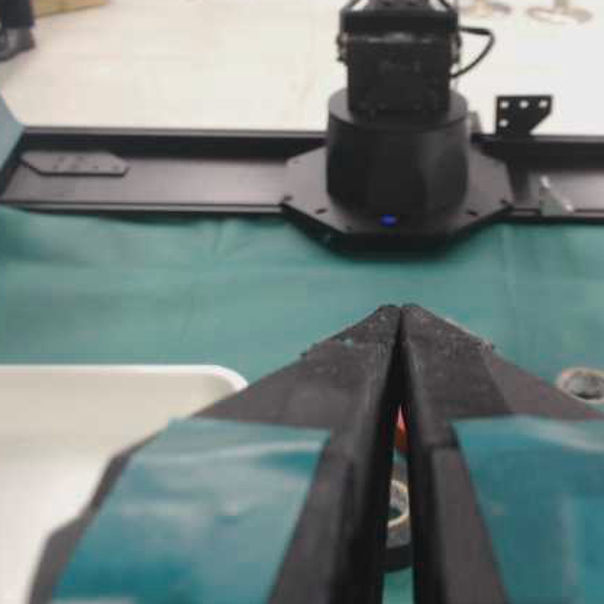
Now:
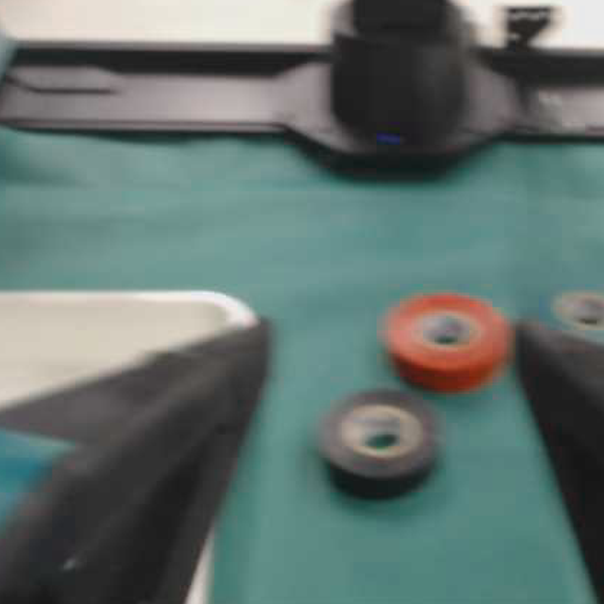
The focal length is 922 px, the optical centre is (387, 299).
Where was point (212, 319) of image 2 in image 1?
[211, 392]
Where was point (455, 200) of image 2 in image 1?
[453, 279]
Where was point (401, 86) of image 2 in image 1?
[400, 168]
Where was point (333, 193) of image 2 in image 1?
[333, 271]
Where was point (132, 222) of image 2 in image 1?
[134, 299]
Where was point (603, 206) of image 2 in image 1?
[599, 285]
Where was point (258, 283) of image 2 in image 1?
[257, 358]
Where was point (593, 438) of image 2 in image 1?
on the gripper
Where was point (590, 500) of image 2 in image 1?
on the gripper
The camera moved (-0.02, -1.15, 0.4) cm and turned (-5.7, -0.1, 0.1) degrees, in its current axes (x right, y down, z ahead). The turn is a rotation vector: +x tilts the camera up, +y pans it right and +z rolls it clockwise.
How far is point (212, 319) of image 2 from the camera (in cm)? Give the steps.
Match in image 1: (211, 392)
Lens distortion: small
Without the rotation = (211, 392) rotated by (5.7, 0.1, -0.1) degrees = (214, 300)
Disparity in y = 300 - 319 = -19 px
Pixels from centre = 300 - 299 = 1 px
Depth = (focal length × move down - pixels from centre × move ahead) / disparity = (922 × (-1.15) - 1 × 0.4) / (-19) = (-1060.3 - 0.4) / (-19) = -1060.7 / (-19) = 55.8 cm
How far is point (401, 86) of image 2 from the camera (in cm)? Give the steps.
Match in image 1: (400, 168)
Lens distortion: small
Without the rotation = (400, 168) rotated by (5.7, 0.1, -0.1) degrees = (402, 73)
Disparity in y = 73 - 86 = -13 px
Pixels from centre = 73 - 299 = -226 px
Depth = (focal length × move down - pixels from centre × move ahead) / disparity = (922 × (-1.15) - (-226) × 0.4) / (-13) = (-1060.3 - (-90.4)) / (-13) = -969.9 / (-13) = 74.6 cm
